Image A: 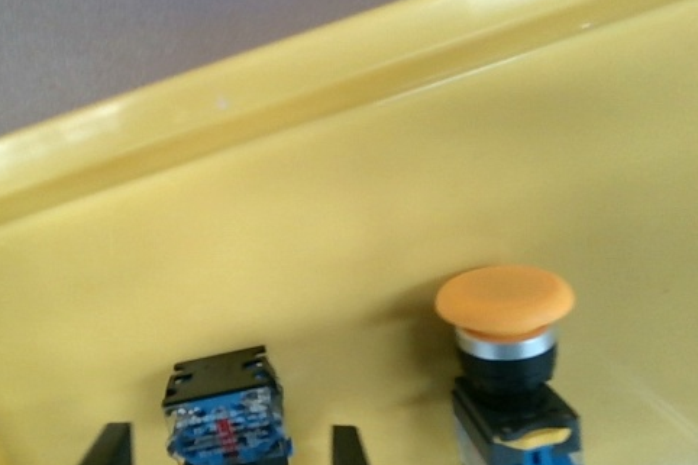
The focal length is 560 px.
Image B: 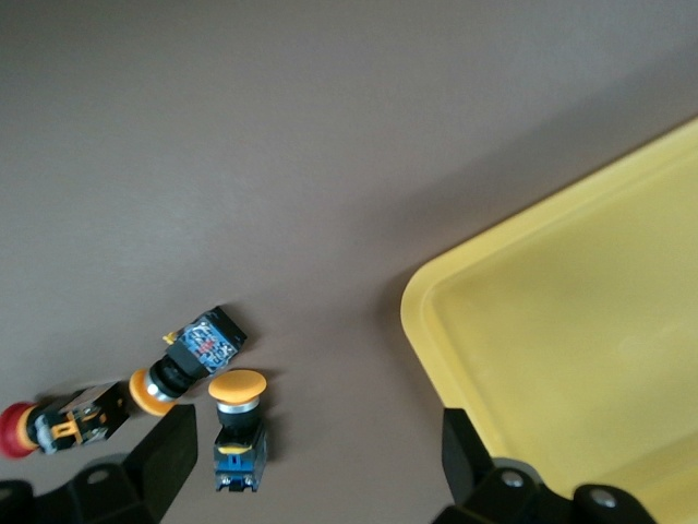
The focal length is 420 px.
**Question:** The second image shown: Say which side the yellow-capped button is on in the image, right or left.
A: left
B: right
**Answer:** A

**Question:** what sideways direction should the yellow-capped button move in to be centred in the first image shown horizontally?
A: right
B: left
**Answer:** B

